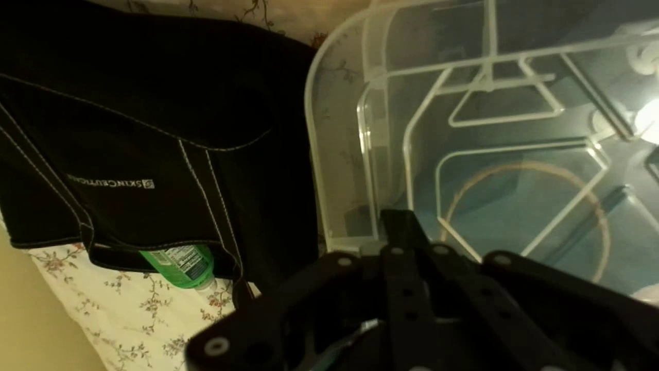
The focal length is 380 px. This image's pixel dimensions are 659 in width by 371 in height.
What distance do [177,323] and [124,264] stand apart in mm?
145

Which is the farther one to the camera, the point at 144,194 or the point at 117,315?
the point at 117,315

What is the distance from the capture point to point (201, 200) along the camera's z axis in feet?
1.23

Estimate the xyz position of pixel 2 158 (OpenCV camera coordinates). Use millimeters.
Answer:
(-365, -33, 419)

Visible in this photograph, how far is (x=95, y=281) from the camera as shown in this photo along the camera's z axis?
0.58 meters

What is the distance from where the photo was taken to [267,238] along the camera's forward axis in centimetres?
38.2

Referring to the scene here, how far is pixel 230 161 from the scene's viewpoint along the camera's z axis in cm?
30.7

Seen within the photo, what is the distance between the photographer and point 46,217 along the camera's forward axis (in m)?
0.47

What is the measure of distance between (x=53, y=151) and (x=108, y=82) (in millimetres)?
148

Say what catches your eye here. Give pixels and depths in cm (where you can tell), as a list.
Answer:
- black bag [154,128]
- green bottle [183,265]: 47.5 cm

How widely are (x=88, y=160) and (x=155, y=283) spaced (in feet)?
0.89

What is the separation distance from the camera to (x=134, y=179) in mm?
380

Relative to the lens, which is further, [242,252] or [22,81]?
[242,252]

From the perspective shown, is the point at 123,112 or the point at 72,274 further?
the point at 72,274

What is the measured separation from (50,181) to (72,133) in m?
0.11

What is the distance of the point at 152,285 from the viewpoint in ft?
1.91

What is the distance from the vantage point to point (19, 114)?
1.180ft

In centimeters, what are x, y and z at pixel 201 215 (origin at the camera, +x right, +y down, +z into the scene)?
(-13.9, 2.8, 39.9)
